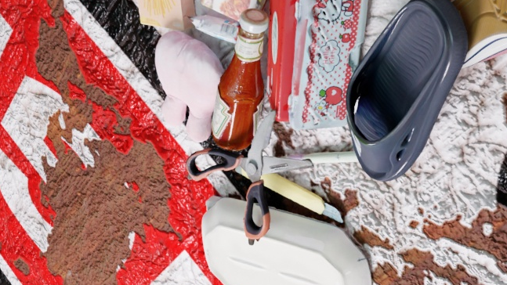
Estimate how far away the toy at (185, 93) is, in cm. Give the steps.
Opposite edges: (190, 36), (191, 140)
Real size across the view ≈ 14.3 cm
Size in the image = sqrt((191 - 190)^2 + (140 - 36)^2) = 104 px
Focal length ≈ 720 px
Distance = focal length * real size / size in the image = 720 * 14.3 / 104 = 99.0 cm
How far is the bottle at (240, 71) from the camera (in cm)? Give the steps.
Opposite edges: (256, 8), (229, 151)
Real size across the view ≈ 18.3 cm
Size in the image = sqrt((256 - 229)^2 + (151 - 8)^2) = 146 px
Distance = focal length * real size / size in the image = 720 * 18.3 / 146 = 90.2 cm
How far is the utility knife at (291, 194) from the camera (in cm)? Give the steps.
Opposite edges: (237, 167), (343, 221)
Real size across the view ≈ 16.0 cm
Size in the image = sqrt((343 - 237)^2 + (221 - 167)^2) = 119 px
Distance = focal length * real size / size in the image = 720 * 16.0 / 119 = 96.8 cm
